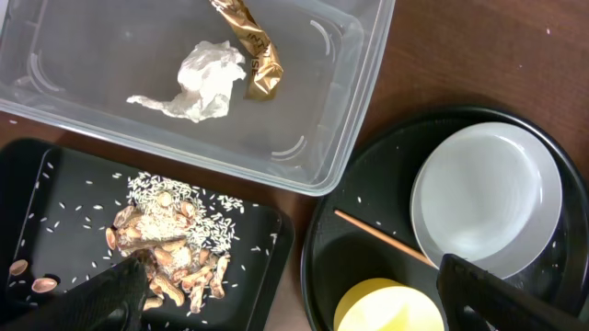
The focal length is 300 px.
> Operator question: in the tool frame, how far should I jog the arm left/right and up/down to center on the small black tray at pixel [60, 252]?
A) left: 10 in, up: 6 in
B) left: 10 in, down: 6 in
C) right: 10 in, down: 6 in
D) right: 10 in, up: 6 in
B
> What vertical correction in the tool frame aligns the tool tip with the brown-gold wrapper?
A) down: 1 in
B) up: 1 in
B
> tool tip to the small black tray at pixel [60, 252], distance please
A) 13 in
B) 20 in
A
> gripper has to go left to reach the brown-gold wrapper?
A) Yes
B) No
A
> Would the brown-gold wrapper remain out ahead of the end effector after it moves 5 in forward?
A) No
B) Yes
B
